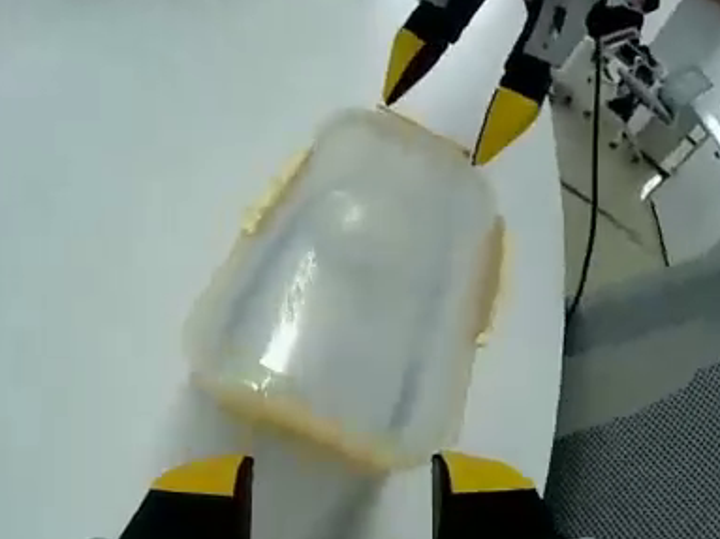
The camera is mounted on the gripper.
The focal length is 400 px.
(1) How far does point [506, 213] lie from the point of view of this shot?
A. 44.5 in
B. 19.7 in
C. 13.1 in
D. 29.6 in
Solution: C
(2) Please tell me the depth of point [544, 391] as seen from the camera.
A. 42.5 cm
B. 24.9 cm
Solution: B
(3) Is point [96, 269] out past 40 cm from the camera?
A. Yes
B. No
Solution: B
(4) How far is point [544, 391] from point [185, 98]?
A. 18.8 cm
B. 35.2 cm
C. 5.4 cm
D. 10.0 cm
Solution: B
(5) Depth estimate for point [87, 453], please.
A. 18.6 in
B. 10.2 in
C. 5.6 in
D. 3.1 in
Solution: C
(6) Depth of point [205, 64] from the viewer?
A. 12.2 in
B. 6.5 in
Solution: A
